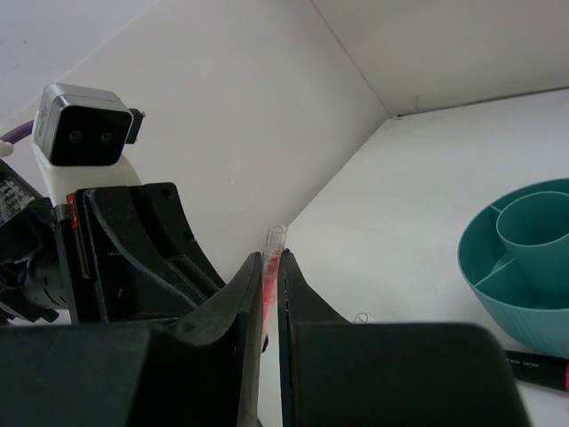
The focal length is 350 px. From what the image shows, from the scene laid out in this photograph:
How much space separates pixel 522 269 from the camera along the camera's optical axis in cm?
29.7

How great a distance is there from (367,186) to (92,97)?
2.036 feet

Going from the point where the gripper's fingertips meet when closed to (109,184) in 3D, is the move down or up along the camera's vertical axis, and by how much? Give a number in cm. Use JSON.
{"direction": "up", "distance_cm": 3.9}

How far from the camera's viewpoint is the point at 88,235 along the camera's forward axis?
0.628ft

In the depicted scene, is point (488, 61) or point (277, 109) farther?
point (277, 109)

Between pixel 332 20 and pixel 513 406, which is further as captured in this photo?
pixel 332 20

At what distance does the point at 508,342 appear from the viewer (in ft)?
1.131

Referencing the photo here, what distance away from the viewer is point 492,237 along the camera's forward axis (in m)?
0.356

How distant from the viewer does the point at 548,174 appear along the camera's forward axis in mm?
462

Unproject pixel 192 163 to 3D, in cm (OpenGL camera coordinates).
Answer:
(-20.9, 11.8, -78.4)

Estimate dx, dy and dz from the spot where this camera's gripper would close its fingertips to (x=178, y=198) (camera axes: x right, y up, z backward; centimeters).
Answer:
(-6.4, 3.0, -7.8)

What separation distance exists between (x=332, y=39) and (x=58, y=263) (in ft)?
2.834

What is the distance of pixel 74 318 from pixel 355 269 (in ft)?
1.470

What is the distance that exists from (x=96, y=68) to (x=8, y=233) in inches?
23.47

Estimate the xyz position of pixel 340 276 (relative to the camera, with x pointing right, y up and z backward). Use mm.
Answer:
(92, -101, -590)

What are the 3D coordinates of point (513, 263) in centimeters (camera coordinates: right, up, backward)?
(19.6, -4.1, -29.9)

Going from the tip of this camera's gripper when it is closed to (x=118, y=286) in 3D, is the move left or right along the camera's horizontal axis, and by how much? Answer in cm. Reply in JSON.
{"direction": "left", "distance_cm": 8.8}

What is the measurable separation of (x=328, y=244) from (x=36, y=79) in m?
0.638

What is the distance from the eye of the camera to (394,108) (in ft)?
3.105

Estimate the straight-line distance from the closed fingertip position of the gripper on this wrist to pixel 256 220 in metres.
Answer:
0.709

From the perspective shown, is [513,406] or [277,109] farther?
[277,109]

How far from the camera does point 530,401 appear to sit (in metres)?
0.301

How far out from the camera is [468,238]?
353mm

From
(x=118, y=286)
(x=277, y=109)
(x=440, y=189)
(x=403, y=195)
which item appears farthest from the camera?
(x=277, y=109)

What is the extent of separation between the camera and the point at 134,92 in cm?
72.5

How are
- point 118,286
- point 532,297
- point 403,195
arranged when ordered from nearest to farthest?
point 118,286 → point 532,297 → point 403,195

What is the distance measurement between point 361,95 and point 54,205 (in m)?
0.877
